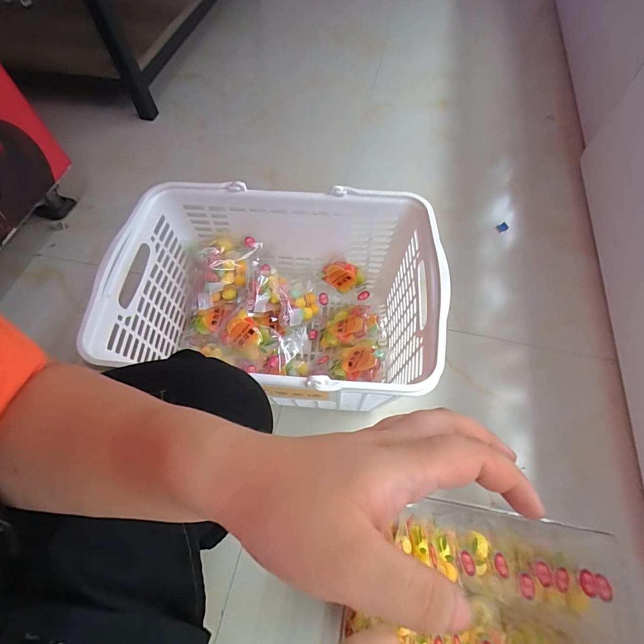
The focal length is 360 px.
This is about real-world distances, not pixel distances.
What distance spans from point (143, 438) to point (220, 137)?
1079 millimetres

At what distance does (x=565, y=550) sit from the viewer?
42.2cm

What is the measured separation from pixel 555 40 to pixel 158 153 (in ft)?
4.186

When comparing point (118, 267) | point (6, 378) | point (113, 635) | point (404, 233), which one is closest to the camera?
point (6, 378)

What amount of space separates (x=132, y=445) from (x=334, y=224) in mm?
470

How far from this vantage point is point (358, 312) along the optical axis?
25.30 inches

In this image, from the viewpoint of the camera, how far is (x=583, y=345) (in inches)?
25.74

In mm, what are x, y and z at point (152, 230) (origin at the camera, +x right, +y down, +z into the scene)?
(-258, -139, 546)

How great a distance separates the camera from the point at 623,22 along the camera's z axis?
77.3cm

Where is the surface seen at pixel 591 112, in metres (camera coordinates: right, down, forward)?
(0.631, -0.490, 0.839)

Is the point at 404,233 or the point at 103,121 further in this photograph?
the point at 103,121

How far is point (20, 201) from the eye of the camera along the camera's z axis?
683 millimetres

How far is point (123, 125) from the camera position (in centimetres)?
107.4

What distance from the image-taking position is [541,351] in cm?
65.7

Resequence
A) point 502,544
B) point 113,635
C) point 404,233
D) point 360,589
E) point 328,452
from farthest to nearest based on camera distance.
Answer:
point 404,233, point 502,544, point 113,635, point 328,452, point 360,589

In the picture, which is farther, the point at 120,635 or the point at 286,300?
the point at 286,300

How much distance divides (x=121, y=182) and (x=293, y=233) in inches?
33.68

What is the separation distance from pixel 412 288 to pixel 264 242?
264 millimetres

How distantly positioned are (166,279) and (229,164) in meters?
0.647

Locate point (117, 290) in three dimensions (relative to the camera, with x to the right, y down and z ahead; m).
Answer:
(-0.275, -0.042, 0.481)

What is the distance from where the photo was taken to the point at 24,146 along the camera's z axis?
68.4 centimetres

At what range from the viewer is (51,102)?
1068 mm

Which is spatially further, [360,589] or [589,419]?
[589,419]
